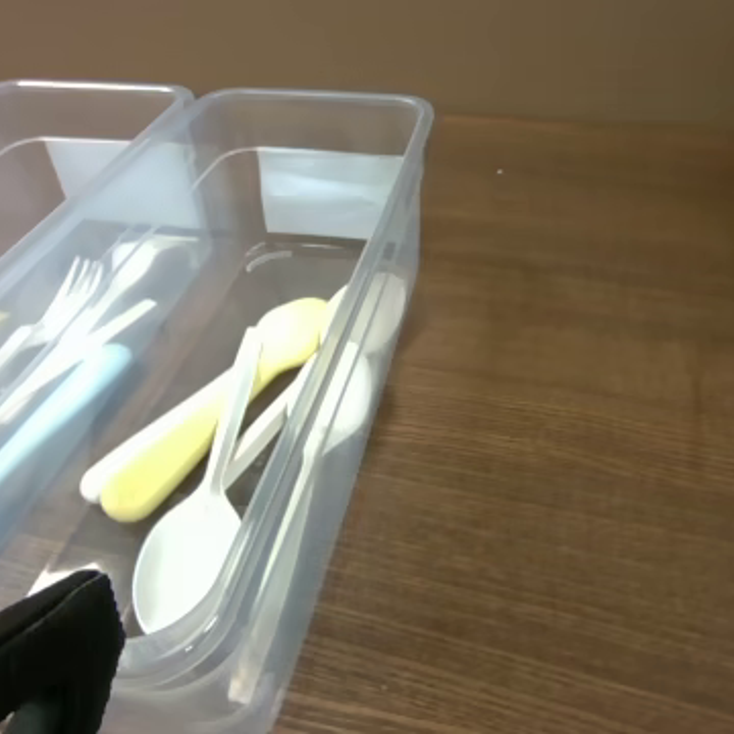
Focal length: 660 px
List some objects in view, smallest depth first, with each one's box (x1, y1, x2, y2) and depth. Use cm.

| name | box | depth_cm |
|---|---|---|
| white plastic spoon | [133, 328, 261, 634] | 24.9 |
| yellow plastic utensil | [82, 298, 326, 522] | 27.5 |

